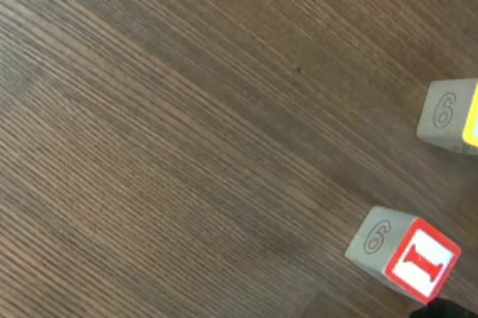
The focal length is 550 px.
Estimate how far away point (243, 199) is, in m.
0.250
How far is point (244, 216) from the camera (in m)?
0.251
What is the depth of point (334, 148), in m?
0.260
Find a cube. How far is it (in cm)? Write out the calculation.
Pixel: (404, 253)
Endpoints: (385, 281), (422, 221)
Apparent size = sqrt((422 - 385)^2 + (281 - 221)^2) = 70 px
Physical size: about 3.1 cm
Depth = focal length * physical size / apparent size = 550 * 3.1 / 70 = 24.4 cm
